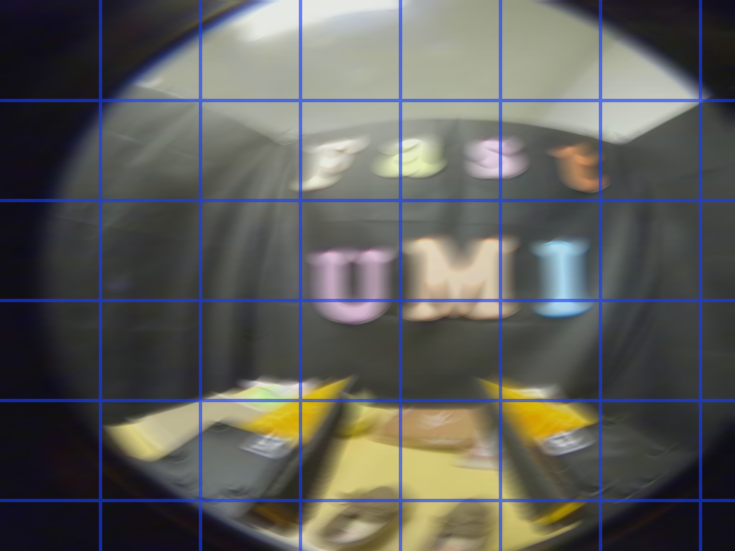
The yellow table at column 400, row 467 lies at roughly 38.8 centimeters from the camera.
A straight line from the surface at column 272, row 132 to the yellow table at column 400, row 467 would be 183.6 centimeters long.
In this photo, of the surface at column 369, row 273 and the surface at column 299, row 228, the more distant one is the surface at column 299, row 228.
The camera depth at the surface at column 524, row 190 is 76.9 centimeters.
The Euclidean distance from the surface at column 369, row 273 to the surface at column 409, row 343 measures 33.0 centimeters.
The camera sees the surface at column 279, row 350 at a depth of 104.0 centimeters.
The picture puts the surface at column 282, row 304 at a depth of 107.7 centimeters.
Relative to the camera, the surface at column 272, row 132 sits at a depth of 123.9 centimeters.
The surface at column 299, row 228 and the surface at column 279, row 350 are 63.1 centimeters apart.
